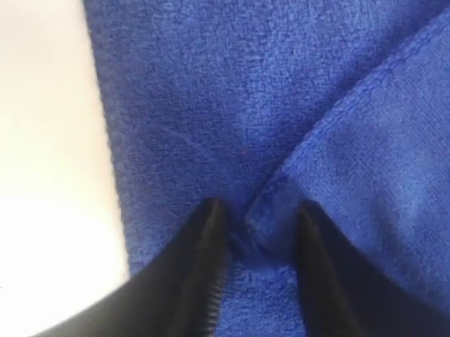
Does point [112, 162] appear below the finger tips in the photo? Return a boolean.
False
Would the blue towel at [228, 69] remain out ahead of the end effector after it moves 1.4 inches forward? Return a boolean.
False
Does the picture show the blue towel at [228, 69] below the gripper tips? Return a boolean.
False
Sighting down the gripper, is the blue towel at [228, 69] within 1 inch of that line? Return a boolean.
False
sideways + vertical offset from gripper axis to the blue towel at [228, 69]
Left: 0.3 inches, up: 1.8 inches
